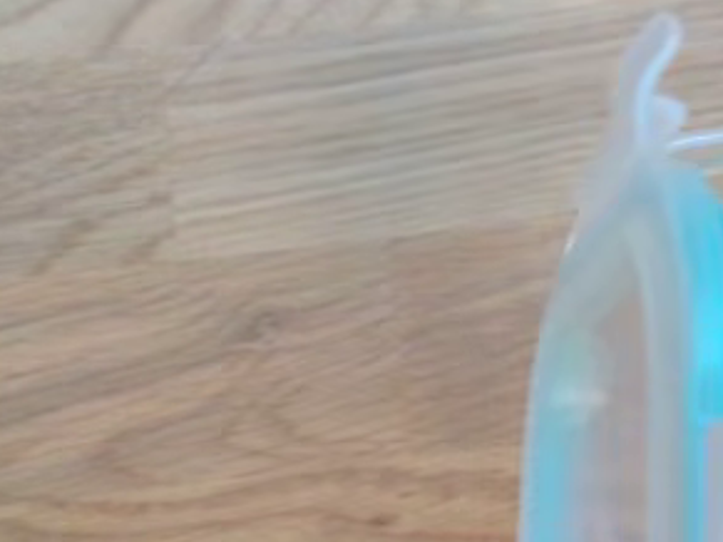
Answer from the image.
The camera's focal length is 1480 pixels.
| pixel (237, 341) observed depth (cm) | 35.0 |
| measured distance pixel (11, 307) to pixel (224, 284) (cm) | 4.9 |
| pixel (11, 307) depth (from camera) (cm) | 34.8 |
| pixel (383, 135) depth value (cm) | 35.4 |
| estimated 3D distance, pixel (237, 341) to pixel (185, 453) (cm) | 2.8 |
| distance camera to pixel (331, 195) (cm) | 35.3 |
